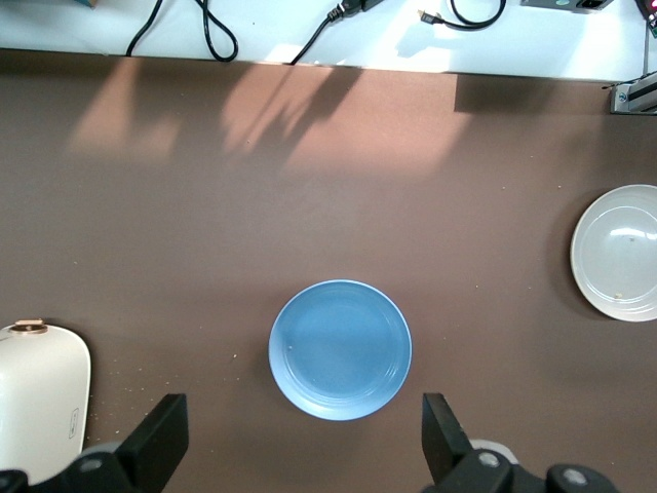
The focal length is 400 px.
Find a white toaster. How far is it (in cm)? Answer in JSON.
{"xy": [44, 358], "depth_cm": 46.5}
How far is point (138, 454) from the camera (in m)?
0.114
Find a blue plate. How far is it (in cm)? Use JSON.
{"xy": [341, 336], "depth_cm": 56.9}
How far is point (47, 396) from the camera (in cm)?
45.8
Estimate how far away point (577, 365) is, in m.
0.595
